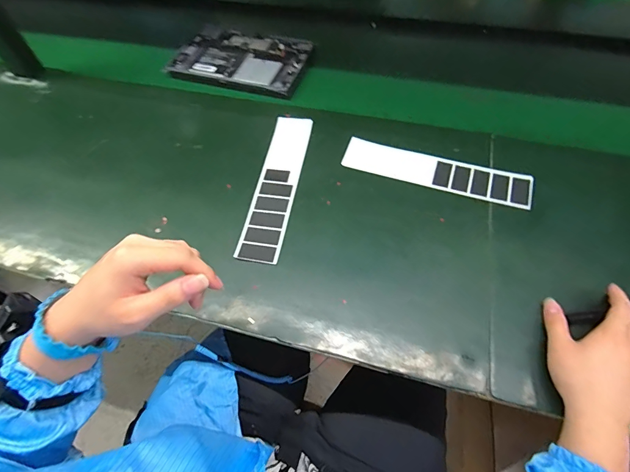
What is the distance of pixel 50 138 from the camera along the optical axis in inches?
24.30

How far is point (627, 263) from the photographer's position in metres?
0.42

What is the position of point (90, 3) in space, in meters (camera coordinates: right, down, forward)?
(-0.587, -0.606, 0.920)

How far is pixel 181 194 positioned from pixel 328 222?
0.23m

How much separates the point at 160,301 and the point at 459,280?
0.34m

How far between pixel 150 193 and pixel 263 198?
0.18 m

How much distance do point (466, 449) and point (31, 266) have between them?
3.297 feet

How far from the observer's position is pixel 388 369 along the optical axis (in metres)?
0.39

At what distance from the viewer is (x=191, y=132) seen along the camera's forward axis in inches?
23.83

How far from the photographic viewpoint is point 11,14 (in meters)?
0.90

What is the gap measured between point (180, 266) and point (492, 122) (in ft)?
1.76

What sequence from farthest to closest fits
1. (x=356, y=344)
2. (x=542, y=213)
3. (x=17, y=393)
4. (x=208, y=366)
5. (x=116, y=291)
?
(x=208, y=366) → (x=542, y=213) → (x=356, y=344) → (x=17, y=393) → (x=116, y=291)

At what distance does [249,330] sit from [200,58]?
558 millimetres

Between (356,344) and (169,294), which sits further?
(356,344)

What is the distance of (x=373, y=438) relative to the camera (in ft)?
1.64

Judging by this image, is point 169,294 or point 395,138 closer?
point 169,294

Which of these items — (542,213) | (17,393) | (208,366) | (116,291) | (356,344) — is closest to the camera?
(116,291)

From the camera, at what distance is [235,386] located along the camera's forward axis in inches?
20.26

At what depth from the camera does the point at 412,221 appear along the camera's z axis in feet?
1.59

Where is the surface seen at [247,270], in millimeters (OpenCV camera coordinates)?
(-87, 45, 457)

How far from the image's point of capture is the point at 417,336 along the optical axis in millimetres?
411

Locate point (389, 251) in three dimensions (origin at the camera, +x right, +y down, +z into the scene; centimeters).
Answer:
(9.8, 2.0, 46.3)

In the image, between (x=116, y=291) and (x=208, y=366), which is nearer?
(x=116, y=291)
